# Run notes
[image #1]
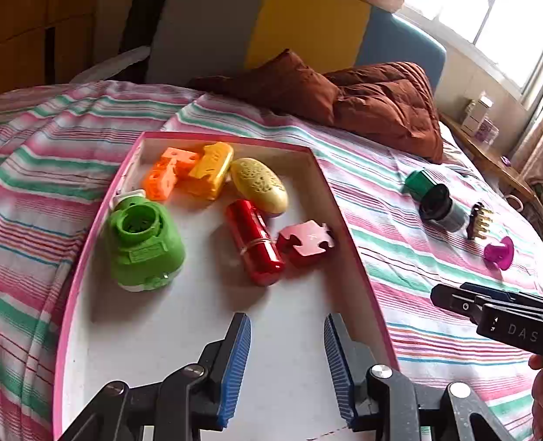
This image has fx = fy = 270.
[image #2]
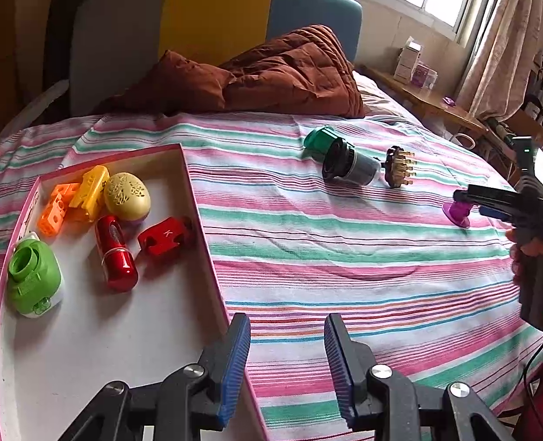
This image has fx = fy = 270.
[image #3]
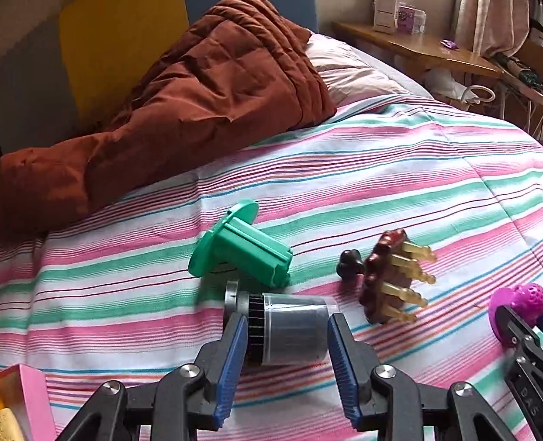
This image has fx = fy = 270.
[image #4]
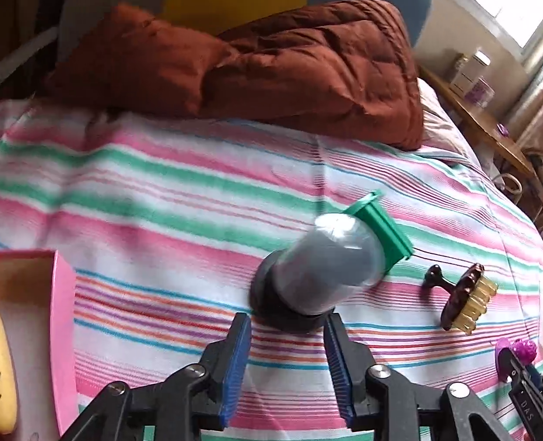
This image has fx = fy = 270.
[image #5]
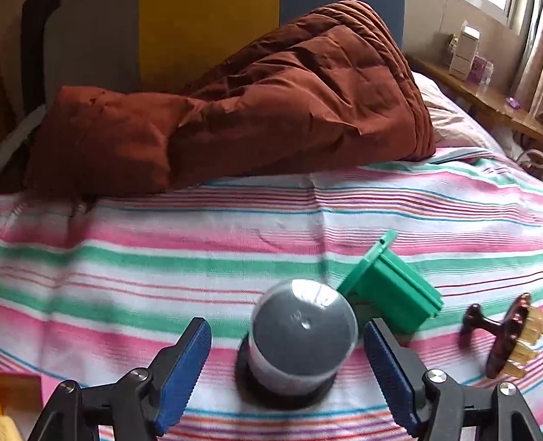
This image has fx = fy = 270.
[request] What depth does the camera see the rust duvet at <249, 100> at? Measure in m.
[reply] Measured from the camera, the rust duvet at <249, 100> is 0.219 meters away.
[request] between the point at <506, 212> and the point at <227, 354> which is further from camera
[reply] Seen from the camera, of the point at <506, 212> and the point at <227, 354> the further one is the point at <506, 212>.
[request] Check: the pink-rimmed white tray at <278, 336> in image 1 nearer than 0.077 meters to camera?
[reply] no
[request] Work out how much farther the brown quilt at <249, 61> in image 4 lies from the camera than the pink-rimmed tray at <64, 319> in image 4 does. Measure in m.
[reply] Compared with the pink-rimmed tray at <64, 319> in image 4, the brown quilt at <249, 61> in image 4 is farther from the lens by 0.130 meters.
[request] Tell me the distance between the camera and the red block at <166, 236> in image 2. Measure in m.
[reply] The depth of the red block at <166, 236> in image 2 is 0.205 meters.
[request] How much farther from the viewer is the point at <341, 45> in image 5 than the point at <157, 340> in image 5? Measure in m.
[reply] The point at <341, 45> in image 5 sits deeper in the scene than the point at <157, 340> in image 5, by 0.155 meters.
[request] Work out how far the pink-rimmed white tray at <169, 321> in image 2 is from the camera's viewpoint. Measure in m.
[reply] The distance between the lens and the pink-rimmed white tray at <169, 321> in image 2 is 0.170 meters.
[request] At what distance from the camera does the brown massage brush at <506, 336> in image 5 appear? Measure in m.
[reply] The camera depth at the brown massage brush at <506, 336> in image 5 is 0.103 meters.
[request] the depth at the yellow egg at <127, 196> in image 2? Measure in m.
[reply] Relative to the camera, the yellow egg at <127, 196> in image 2 sits at a depth of 0.215 meters.
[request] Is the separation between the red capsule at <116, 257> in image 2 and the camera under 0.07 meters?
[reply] no
